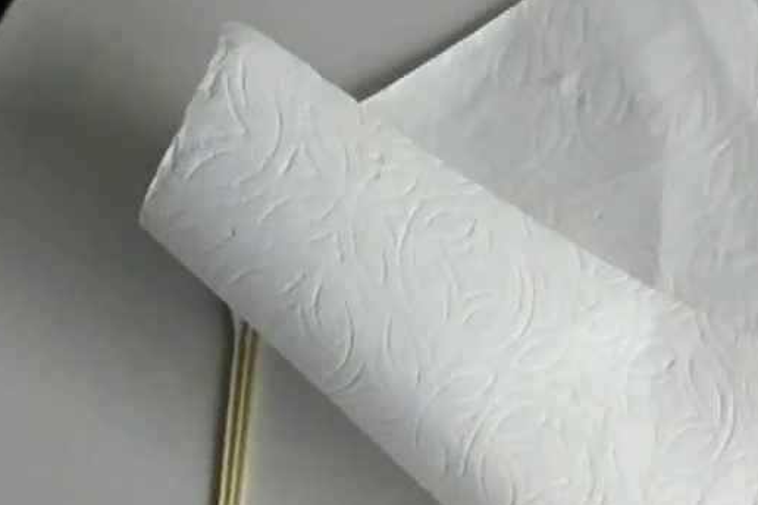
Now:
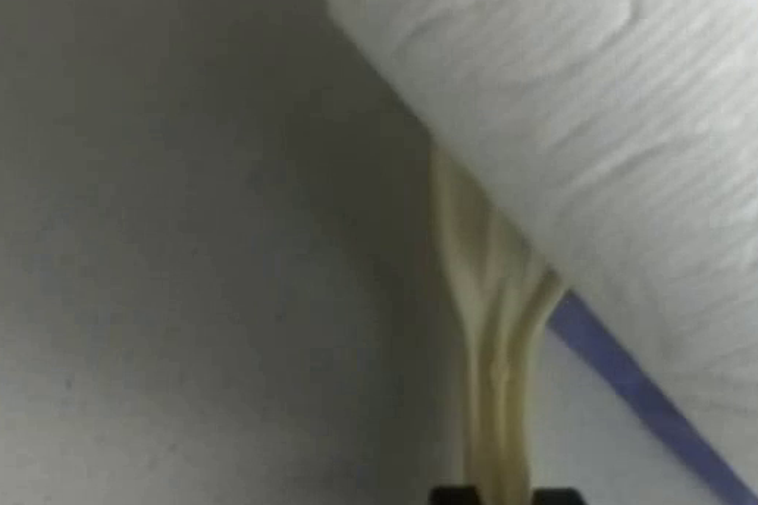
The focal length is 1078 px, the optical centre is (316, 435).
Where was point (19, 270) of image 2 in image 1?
[28, 306]
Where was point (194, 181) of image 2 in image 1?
[101, 265]
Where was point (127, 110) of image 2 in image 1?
[71, 237]
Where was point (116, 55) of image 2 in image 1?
[66, 213]
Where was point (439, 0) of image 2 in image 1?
[174, 224]
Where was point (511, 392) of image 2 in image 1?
[238, 351]
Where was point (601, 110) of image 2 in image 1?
[230, 257]
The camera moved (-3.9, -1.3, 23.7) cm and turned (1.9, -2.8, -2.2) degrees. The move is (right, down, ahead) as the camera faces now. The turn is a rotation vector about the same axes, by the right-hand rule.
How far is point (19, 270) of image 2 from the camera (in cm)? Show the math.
In image 1: (28, 306)
Lens distortion: small
Corrected for the turn = (28, 306) rotated by (-1.9, 2.8, 2.2) degrees = (89, 334)
Parallax in x = 89 - 19 = 70 px
Pixels from centre = 89 - 316 = -227 px
Depth = (focal length · move right - pixels from centre · move ahead) / parallax = (1078 · (-3.9) - (-227) · 23.7) / 70 = (-4204.2 - (-5379.9)) / 70 = 1175.7 / 70 = 16.8 cm
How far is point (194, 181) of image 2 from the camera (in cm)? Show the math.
In image 1: (101, 265)
Lens distortion: small
Corrected for the turn = (101, 265) rotated by (-1.9, 2.8, 2.2) degrees = (162, 296)
Parallax in y = 296 - 181 = 115 px
Pixels from centre = 296 - 435 = -139 px
Depth = (focal length · move down - pixels from centre · move ahead) / parallax = (1078 · (-1.3) - (-139) · 23.7) / 115 = (-1401.4 - (-3294.3)) / 115 = 1892.9 / 115 = 16.5 cm
